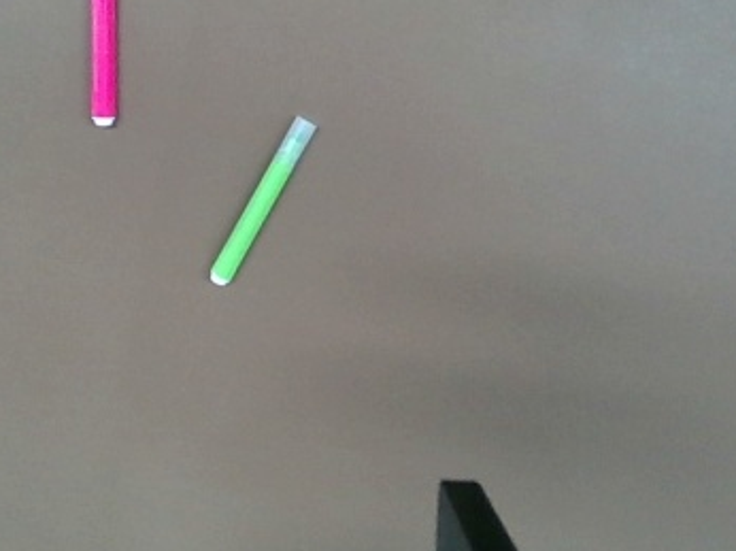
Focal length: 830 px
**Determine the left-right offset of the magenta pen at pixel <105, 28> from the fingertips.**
Close to 8.9 cm to the left.

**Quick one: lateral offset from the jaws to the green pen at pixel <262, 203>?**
Something like 1.8 cm to the right.

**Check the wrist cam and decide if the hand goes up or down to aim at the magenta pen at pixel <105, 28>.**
It has to go up to point at the magenta pen at pixel <105, 28>.

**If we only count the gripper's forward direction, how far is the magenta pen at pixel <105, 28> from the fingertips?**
Around 41.2 cm forward.

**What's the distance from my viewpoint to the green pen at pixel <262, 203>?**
It's 58.0 cm away.

